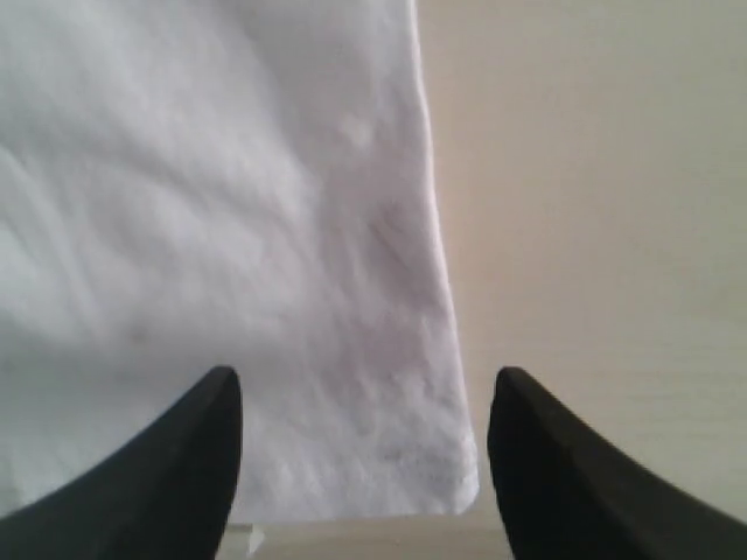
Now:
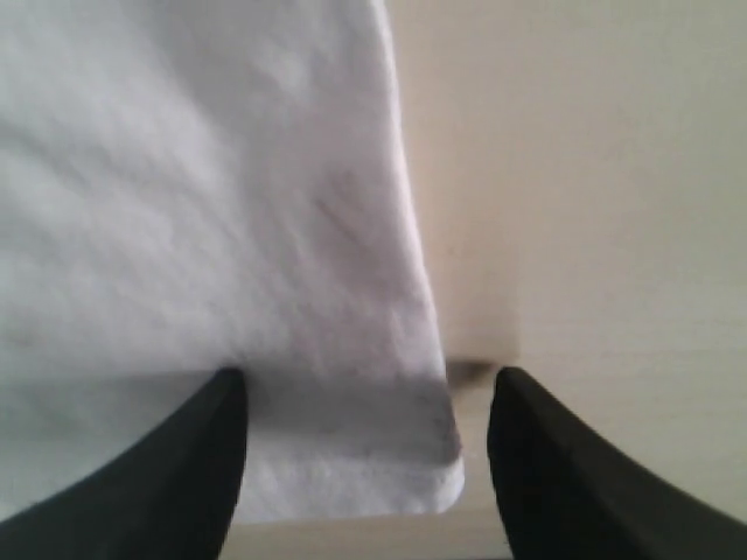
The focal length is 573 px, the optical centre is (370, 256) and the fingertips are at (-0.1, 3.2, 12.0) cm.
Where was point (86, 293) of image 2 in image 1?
[191, 301]
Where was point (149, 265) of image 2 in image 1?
[242, 279]
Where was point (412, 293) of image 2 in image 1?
[438, 302]
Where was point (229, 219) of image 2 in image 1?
[305, 244]
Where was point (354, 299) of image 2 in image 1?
[393, 308]
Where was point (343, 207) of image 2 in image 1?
[390, 231]
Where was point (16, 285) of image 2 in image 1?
[141, 291]
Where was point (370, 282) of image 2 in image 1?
[406, 294]
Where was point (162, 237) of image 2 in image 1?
[254, 256]
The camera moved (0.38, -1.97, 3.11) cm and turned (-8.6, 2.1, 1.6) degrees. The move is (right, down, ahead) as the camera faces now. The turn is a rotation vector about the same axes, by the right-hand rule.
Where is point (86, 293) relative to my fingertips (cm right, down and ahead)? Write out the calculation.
Same point in image 1: (191, 301)
Lens distortion: small
With the camera's turn undone = (191, 301) rotated by (8.6, -2.1, -1.6) degrees = (168, 220)
Disparity in x = 168 - 86 = 82 px
Pixels from centre = 168 - 370 = -202 px
Depth = (focal length * move right - pixels from centre * move ahead) / disparity = (573 * 0.38 - (-202) * 3.11) / 82 = (217.74 - (-628.22)) / 82 = 845.96 / 82 = 10.3 cm
Right of the camera = (x - centre x) * depth / focal length = (86 - 370) * 10.3 / 573 = -5.1 cm
Down from the camera = (y - centre y) * depth / focal length = (293 - 256) * 10.3 / 573 = 0.7 cm
From the fingertips = (right, down, depth) - fingertips = (-5.1, 0.7, 10.3) - (-0.1, 3.2, 12.0) = (-5.0, -2.5, -1.7) cm
Between the fingers? no
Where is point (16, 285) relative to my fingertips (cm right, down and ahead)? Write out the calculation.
Same point in image 1: (141, 291)
Lens distortion: small
With the camera's turn undone = (141, 291) rotated by (8.6, -2.1, -1.6) degrees = (116, 211)
Disparity in x = 116 - 16 = 100 px
Pixels from centre = 116 - 370 = -254 px
Depth = (focal length * move right - pixels from centre * move ahead) / disparity = (573 * 0.38 - (-254) * 3.11) / 100 = (217.74 - (-789.94)) / 100 = 1007.68 / 100 = 10.1 cm
Right of the camera = (x - centre x) * depth / focal length = (16 - 370) * 10.1 / 573 = -6.2 cm
Down from the camera = (y - centre y) * depth / focal length = (285 - 256) * 10.1 / 573 = 0.5 cm
From the fingertips = (right, down, depth) - fingertips = (-6.2, 0.5, 10.1) - (-0.1, 3.2, 12.0) = (-6.1, -2.7, -1.9) cm
Between the fingers? no
